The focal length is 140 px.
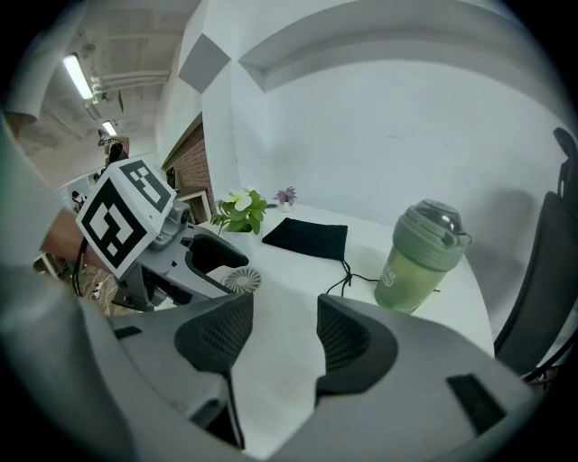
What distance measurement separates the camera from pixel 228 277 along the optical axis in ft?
0.592

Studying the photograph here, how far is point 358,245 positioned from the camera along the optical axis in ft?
1.005

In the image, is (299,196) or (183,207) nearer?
(183,207)

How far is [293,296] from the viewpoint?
7.88 inches

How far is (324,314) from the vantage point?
0.082 metres

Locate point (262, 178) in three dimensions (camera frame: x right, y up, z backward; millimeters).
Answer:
(-135, 263, -694)

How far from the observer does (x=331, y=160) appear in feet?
1.601

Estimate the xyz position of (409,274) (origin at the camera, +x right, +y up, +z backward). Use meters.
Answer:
(0.136, -0.053, -0.118)

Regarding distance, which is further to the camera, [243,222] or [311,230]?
[311,230]

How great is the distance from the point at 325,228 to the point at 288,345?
0.290 m

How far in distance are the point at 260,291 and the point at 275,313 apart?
48 millimetres

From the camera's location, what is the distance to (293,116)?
1.655 feet

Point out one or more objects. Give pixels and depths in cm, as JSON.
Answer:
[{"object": "fan", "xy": [241, 281], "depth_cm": 17.6}]

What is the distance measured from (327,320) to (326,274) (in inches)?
6.53

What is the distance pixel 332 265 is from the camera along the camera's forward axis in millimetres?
255

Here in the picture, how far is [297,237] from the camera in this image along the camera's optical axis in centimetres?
34.1

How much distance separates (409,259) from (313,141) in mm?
548

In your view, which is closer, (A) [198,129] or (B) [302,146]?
(B) [302,146]
